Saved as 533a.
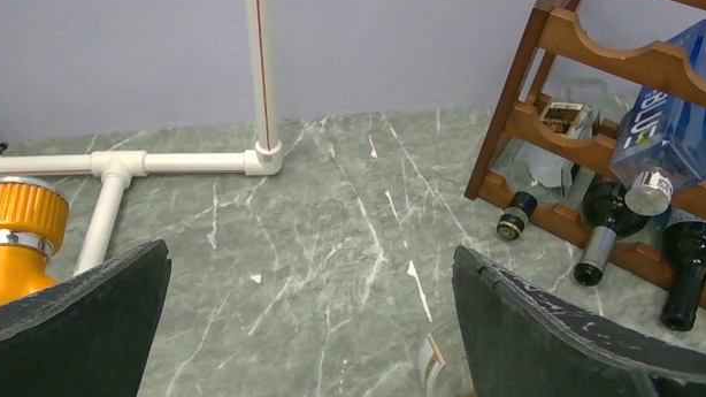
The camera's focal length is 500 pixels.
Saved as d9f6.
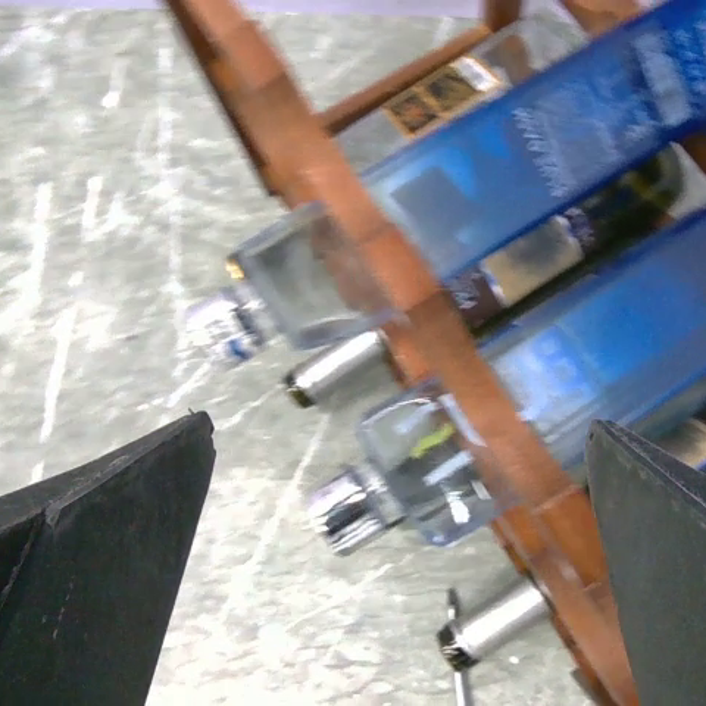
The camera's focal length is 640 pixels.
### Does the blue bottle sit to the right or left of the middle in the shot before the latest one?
right

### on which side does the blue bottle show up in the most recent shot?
right

